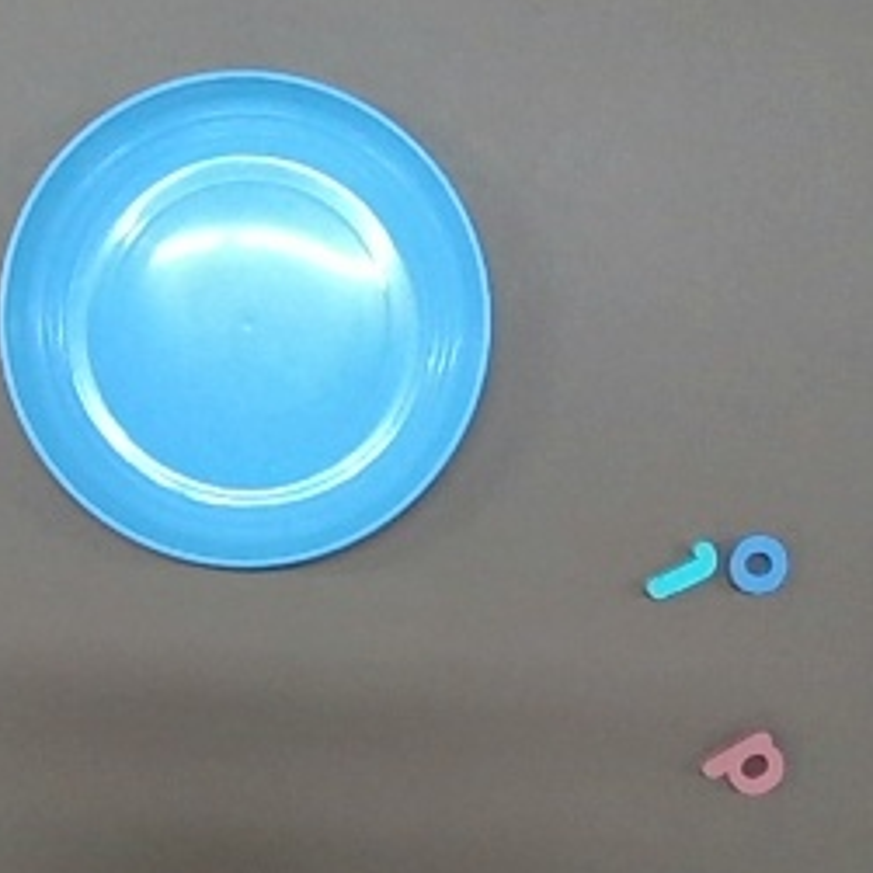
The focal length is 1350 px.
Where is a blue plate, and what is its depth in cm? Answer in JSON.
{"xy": [241, 286], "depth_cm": 55.6}
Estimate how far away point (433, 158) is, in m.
0.557
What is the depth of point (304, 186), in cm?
55.2
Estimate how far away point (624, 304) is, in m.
0.562
